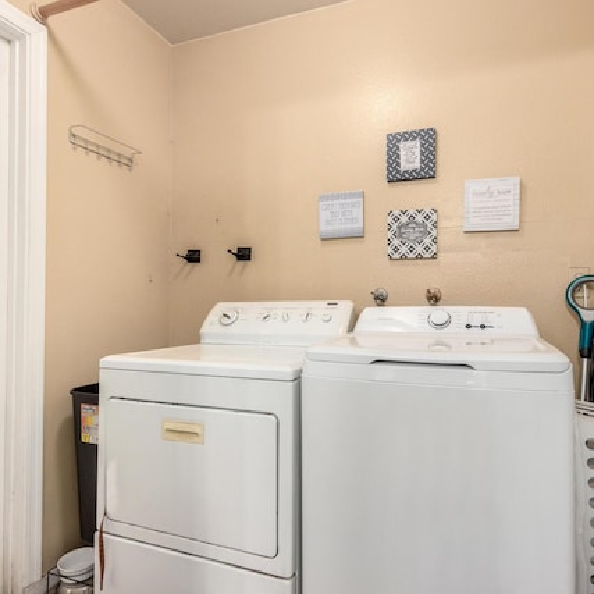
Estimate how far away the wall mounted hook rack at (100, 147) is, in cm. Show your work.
Edge pixels: (68, 130), (135, 160)
Real size ≈ 34.4 cm
Apparent size = √((135 − 68)² + (160 − 130)²) = 73 px
Focal length ≈ 390 px
Distance = focal length × real size ÷ apparent size = 390 × 34.4 ÷ 73 = 183.8 cm
